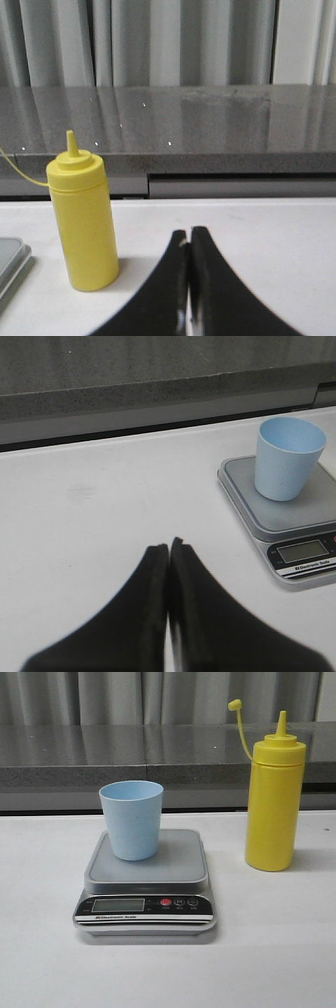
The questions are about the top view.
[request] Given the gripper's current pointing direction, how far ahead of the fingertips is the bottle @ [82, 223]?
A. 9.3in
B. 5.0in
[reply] A
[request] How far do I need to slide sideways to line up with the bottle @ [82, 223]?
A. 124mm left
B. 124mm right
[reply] A
